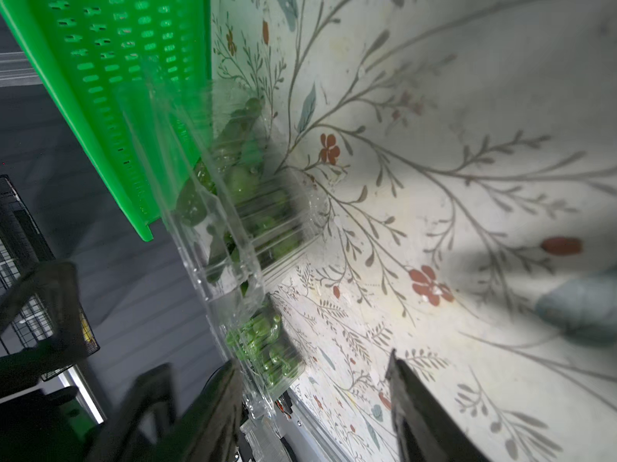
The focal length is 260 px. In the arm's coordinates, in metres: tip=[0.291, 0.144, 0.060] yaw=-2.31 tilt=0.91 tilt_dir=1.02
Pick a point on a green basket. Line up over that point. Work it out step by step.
Green basket: pixel (88, 42)
Spot straight below the gripper: (412, 295)
Offset right in the picture ≈ -0.173 m
Offset up in the picture ≈ 0.092 m
Picture right, in the arm's axes = (cos(yaw), sin(yaw)) = (cos(-2.31), sin(-2.31)) = (-0.674, -0.739)
Picture up, in the arm's axes = (-sin(yaw), cos(yaw)) = (0.739, -0.674)
Move = offset right × picture right + offset up × picture up = -0.173 × (-0.674, -0.739) + 0.092 × (0.739, -0.674) = (0.185, 0.066) m
Target = tip + move = (0.291, 0.144) + (0.185, 0.066) = (0.476, 0.210) m
Length of the move = √(0.185² + 0.066²) = 0.196 m
Lined up before the move (within 0.02 m)? 0.196 ≥ 0.02, so no
